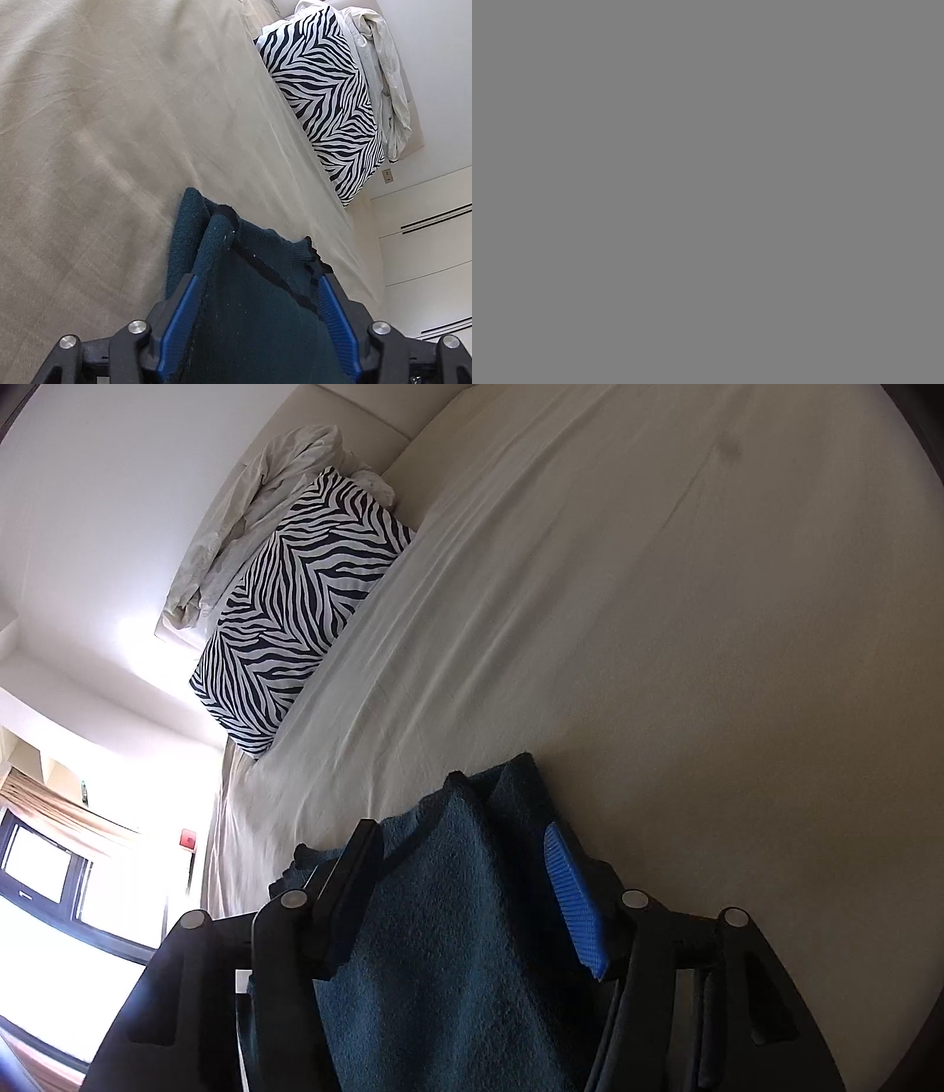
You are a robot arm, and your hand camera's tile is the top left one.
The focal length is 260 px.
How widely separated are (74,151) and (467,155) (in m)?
2.688

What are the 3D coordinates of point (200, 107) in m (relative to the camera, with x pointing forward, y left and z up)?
(0.259, 0.038, 0.089)

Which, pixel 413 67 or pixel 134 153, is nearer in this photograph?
pixel 134 153

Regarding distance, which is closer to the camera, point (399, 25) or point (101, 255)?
point (101, 255)

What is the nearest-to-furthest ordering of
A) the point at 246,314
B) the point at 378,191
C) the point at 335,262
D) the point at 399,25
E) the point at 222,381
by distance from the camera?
the point at 222,381 → the point at 246,314 → the point at 335,262 → the point at 399,25 → the point at 378,191

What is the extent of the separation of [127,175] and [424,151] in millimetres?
2338

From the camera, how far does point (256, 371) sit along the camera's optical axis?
6.78 inches

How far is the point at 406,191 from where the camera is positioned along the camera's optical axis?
2.003m

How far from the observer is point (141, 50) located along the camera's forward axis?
0.202m

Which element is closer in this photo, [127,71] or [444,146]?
[127,71]

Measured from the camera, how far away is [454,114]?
4.717 ft

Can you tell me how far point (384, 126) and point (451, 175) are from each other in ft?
5.631

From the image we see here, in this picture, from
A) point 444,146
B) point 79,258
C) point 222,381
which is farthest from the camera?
point 444,146

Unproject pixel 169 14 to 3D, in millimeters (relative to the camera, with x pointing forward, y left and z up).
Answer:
(262, 89, 228)

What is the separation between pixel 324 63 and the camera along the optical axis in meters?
0.574

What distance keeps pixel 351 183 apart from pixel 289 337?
618 millimetres

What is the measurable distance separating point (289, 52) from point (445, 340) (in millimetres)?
644

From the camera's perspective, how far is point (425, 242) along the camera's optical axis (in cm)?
162.1

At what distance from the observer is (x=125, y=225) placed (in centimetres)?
14.4

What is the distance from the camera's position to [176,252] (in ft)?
0.533

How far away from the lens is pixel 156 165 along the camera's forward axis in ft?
0.600

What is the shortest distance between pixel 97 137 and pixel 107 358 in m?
0.126

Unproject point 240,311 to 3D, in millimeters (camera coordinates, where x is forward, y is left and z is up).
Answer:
(188, -3, -95)
